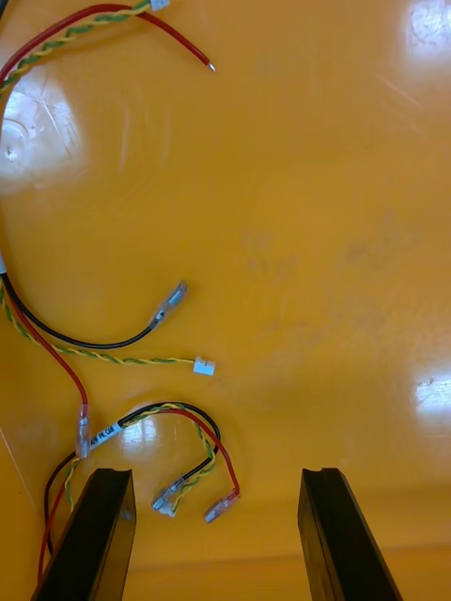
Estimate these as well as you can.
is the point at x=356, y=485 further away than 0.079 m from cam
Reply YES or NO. YES
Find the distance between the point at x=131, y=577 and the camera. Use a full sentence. Relative to the camera, the point at x=131, y=577 sits at a depth of 0.195 m.
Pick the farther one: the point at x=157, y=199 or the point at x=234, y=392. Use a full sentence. Of the point at x=157, y=199 and the point at x=234, y=392, the one farther from the camera is the point at x=234, y=392.
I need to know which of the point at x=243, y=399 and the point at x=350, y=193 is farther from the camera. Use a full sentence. As for the point at x=243, y=399 and the point at x=350, y=193, the farther away is the point at x=243, y=399.
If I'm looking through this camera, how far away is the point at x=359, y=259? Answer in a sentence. The distance between the camera and the point at x=359, y=259 comes out to 0.136 m.
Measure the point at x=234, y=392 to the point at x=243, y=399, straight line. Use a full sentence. The distance separating the point at x=234, y=392 and the point at x=243, y=399 is roughly 0.005 m.
